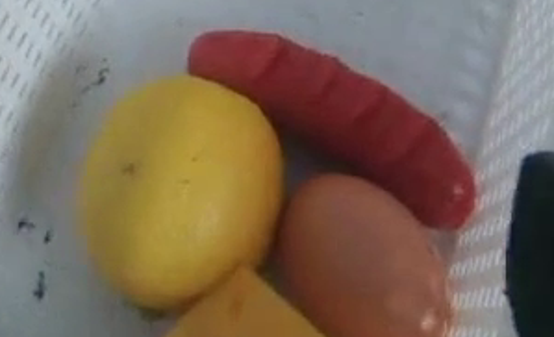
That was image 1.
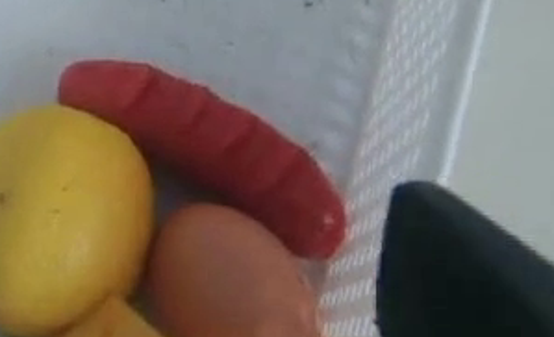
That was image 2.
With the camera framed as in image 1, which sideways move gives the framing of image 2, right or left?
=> right
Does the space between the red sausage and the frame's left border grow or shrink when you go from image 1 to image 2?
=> shrink
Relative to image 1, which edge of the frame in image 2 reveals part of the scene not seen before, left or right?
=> right
